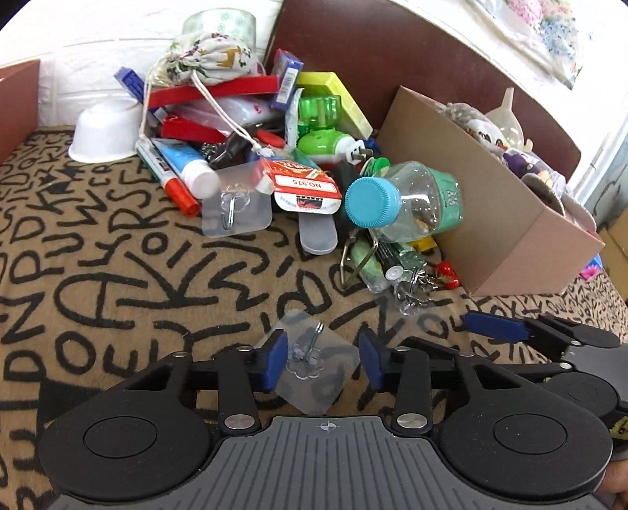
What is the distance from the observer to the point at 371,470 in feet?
0.149

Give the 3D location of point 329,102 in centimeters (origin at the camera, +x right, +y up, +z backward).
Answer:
(0.4, 17.8, -28.3)

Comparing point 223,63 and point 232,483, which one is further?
point 223,63

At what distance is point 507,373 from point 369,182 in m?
0.129

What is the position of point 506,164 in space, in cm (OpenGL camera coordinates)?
(19.9, 11.1, -26.3)

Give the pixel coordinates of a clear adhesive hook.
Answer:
(309, 359)

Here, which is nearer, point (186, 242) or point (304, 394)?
point (304, 394)

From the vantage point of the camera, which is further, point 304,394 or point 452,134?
point 452,134

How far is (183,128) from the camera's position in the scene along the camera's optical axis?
24.9 cm

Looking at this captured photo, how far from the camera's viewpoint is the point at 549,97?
1.510ft

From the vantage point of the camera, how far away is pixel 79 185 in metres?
0.194

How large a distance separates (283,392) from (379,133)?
41.9 centimetres

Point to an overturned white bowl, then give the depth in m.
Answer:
(104, 133), 0.219 m

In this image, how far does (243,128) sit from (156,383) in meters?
0.235

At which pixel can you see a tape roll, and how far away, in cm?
[221,23], 21.6 cm

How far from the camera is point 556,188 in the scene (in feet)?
0.854

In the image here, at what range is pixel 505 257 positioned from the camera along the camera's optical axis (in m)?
0.232

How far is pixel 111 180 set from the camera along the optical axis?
8.43 inches

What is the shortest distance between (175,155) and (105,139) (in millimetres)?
93

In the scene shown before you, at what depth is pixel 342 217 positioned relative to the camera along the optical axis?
23.2 cm

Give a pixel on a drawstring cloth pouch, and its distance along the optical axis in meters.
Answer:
[207,59], 0.196 meters

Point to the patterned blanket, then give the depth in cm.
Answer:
(98, 274), 15.0 cm
